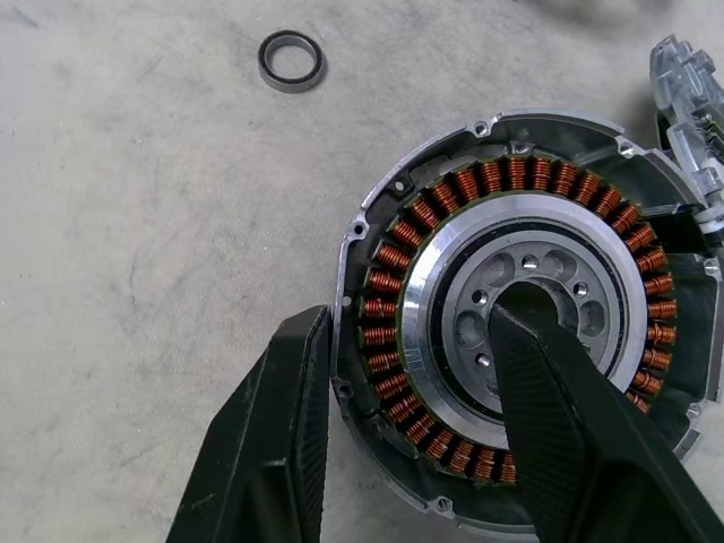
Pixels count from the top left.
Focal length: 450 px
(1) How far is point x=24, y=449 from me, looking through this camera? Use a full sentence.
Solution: The distance from the camera to point x=24, y=449 is 4.4 in.
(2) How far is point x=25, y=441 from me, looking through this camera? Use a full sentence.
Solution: The distance from the camera to point x=25, y=441 is 4.4 in.
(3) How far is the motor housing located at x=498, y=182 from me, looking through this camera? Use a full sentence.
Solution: The distance from the camera to the motor housing located at x=498, y=182 is 4.1 in.
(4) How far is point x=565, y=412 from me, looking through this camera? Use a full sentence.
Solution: The distance from the camera to point x=565, y=412 is 2.6 in.
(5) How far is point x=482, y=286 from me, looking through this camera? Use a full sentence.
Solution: The distance from the camera to point x=482, y=286 is 4.1 in.
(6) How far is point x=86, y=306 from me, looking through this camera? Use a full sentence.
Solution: The distance from the camera to point x=86, y=306 is 4.6 in.
